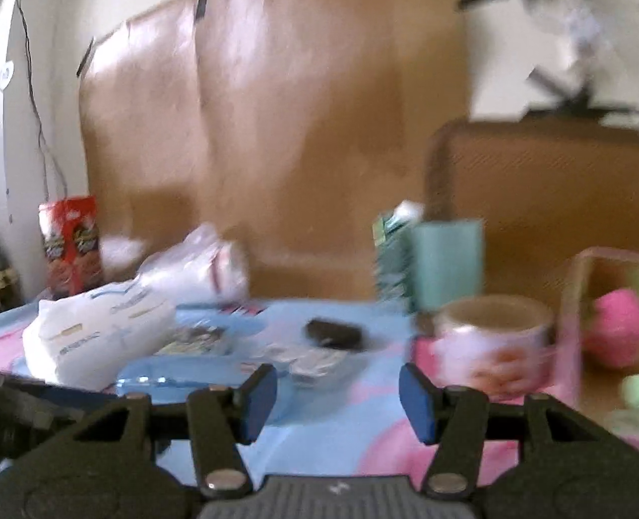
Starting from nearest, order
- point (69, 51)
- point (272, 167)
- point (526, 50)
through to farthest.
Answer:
point (526, 50)
point (272, 167)
point (69, 51)

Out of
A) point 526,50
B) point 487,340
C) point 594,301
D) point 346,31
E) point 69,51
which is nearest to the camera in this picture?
point 487,340

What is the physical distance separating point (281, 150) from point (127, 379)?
37.6 centimetres

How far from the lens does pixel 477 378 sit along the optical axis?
22.9cm

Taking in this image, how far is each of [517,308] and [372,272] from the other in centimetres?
26.3

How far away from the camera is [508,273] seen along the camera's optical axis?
423 millimetres

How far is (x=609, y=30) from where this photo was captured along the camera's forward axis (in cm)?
27.5

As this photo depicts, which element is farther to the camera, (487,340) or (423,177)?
(423,177)

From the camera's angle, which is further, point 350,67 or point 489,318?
point 350,67

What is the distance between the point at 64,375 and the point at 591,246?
568 millimetres

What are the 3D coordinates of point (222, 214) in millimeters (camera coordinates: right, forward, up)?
(-154, 585, 73)

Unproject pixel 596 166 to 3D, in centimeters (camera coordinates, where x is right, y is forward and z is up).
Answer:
(33.0, 35.1, 11.9)

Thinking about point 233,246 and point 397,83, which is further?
point 233,246

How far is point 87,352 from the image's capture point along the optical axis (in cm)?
27.0

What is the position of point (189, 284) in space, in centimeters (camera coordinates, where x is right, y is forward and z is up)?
(-17.2, 47.7, -3.2)

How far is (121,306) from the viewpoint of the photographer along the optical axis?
1.093 ft

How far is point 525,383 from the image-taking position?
22.3 cm

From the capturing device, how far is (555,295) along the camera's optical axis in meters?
0.399

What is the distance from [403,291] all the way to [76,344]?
348 mm

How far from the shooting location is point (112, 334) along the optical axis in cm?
29.6

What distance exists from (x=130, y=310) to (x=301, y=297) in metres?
0.271

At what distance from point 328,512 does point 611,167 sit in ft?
1.584

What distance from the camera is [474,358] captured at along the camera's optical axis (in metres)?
0.230
